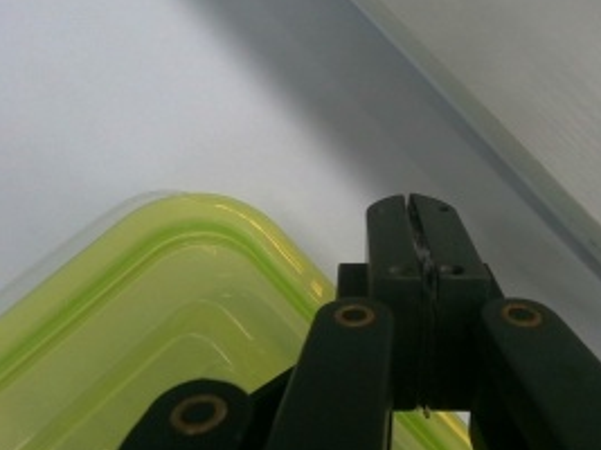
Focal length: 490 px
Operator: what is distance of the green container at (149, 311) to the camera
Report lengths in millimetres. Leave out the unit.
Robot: 154
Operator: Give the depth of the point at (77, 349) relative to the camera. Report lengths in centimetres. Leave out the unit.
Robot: 15.2
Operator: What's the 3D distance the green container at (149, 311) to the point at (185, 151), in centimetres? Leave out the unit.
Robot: 5.1
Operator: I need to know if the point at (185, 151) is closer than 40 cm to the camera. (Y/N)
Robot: Y
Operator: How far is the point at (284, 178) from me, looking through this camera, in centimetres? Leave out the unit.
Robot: 16.2
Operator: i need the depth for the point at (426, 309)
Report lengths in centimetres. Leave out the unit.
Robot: 7.8
